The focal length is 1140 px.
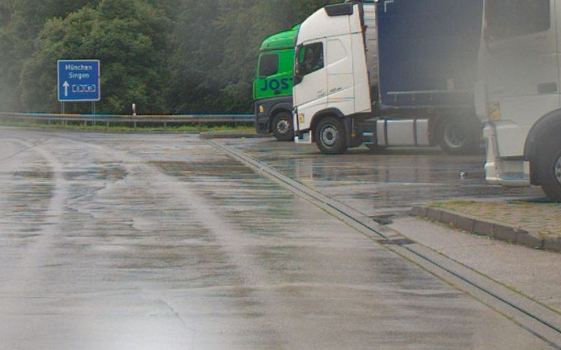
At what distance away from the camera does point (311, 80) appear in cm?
3084

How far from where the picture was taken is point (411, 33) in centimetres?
2870

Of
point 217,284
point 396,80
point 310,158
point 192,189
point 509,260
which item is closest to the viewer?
point 217,284

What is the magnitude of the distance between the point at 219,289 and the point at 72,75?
189 ft

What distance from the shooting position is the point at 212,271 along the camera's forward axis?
10194 mm

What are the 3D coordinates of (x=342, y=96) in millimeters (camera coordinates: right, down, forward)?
(1600, -1989, 30276)

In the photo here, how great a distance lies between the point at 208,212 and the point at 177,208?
2.42 ft

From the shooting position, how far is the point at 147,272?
10093mm

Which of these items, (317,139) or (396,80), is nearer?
(396,80)

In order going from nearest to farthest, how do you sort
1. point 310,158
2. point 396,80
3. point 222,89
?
point 396,80
point 310,158
point 222,89

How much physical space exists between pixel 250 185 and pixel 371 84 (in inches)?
413

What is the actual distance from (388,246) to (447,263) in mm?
1134

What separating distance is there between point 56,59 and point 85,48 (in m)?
1.94

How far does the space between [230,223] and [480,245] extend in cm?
327

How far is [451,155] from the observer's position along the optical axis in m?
27.9

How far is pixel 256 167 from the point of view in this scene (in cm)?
2595

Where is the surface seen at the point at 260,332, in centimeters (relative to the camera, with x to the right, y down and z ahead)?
(-14, 99, 767)

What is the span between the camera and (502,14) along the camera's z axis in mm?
15628

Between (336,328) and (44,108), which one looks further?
(44,108)

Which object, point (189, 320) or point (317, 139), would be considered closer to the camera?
point (189, 320)

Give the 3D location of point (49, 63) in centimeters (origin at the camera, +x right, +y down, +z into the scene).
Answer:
(-1445, -667, 7016)

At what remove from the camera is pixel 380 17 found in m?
29.3

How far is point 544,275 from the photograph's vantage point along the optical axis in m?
10.2
